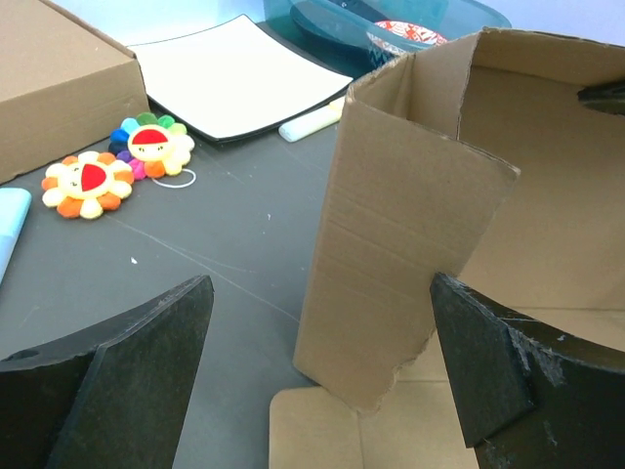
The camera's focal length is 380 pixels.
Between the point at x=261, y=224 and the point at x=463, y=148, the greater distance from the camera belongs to the point at x=261, y=224.
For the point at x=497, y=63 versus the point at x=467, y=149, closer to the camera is the point at x=467, y=149.
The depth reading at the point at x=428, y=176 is 12.5 centimetres.
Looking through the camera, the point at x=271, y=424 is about 22.4 centimetres away.
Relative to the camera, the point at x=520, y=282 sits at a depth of 25.7 centimetres.
